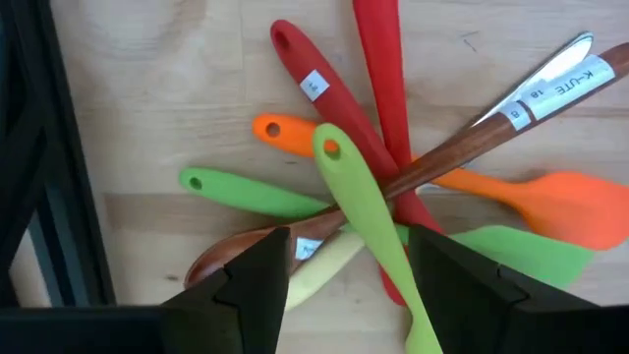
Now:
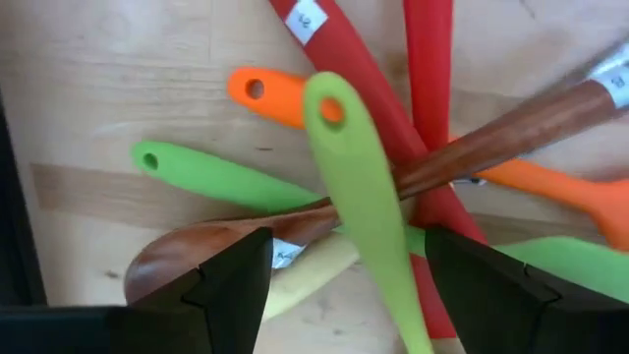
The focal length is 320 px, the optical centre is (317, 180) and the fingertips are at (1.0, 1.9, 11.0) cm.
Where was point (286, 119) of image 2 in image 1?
[298, 151]
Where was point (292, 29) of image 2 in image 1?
[304, 90]
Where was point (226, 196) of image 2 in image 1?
[256, 208]
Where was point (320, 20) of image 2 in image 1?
[324, 87]
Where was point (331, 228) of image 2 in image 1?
[340, 226]
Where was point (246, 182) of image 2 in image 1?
[270, 196]
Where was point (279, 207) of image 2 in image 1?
[298, 215]
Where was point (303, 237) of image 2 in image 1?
[320, 234]
